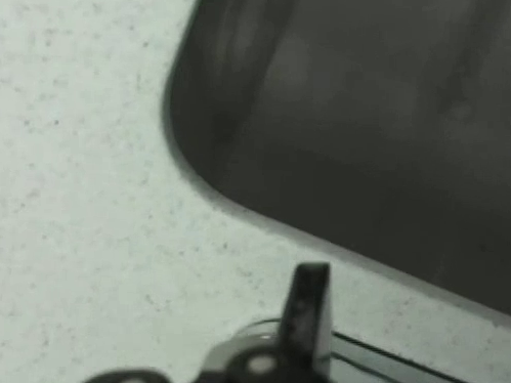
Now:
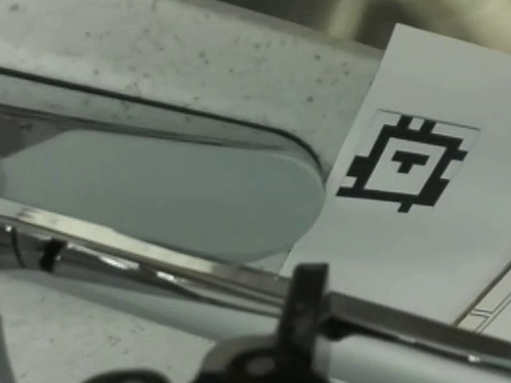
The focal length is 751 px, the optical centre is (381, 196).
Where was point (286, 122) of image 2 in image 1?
out of view
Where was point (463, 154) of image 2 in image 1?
out of view
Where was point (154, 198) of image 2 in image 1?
out of view
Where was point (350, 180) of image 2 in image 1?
out of view
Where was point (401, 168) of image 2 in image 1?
out of view
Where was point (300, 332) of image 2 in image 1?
on the gripper
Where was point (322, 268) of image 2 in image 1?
on the gripper
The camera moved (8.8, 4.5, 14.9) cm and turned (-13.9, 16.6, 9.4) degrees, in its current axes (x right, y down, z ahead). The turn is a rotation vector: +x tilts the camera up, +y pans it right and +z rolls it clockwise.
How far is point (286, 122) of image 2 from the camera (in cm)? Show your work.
Same point in image 1: out of view, so can't triangulate
Estimated depth ~ 25.4 cm
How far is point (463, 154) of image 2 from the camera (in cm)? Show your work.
Same point in image 1: out of view, so can't triangulate
Estimated depth ~ 29.0 cm
